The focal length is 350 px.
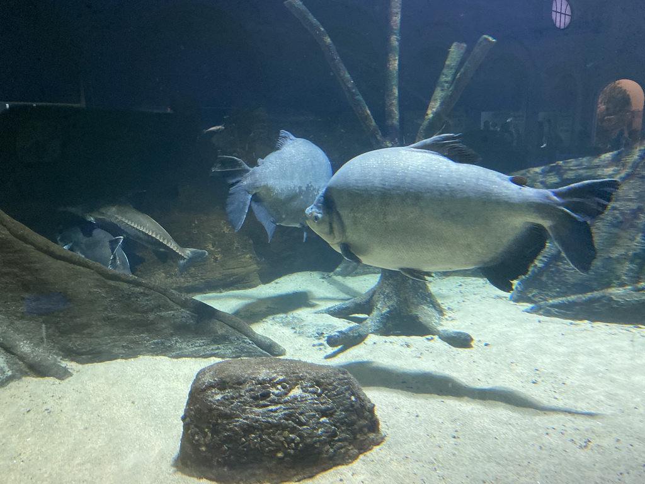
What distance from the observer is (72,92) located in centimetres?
507

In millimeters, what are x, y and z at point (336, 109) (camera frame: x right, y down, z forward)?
(268, -2611, 7008)

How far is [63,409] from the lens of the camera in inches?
86.4

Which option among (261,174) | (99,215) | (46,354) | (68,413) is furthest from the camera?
(99,215)

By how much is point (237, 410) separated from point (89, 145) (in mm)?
4257

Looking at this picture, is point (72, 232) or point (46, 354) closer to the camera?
point (46, 354)

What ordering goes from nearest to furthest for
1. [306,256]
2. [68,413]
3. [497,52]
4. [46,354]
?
[68,413], [46,354], [306,256], [497,52]

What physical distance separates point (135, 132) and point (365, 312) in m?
3.86

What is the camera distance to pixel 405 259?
223cm

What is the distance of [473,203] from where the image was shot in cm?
197

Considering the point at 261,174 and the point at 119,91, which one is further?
the point at 119,91

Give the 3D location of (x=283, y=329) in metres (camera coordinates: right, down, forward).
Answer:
(-0.43, 0.95, 3.84)

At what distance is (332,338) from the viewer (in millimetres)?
3281

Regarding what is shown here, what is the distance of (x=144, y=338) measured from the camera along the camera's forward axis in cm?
290

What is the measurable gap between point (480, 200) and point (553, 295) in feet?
11.1

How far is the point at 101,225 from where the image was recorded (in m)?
4.13

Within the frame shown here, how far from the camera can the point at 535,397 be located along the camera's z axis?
7.76 feet

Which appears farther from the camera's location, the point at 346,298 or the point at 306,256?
the point at 306,256

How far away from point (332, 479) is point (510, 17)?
35.9 ft

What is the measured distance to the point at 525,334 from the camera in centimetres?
340

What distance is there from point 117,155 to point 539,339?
5.35m

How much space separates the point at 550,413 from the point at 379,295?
2.14m

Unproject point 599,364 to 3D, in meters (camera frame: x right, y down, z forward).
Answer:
(2.17, 0.96, 2.77)
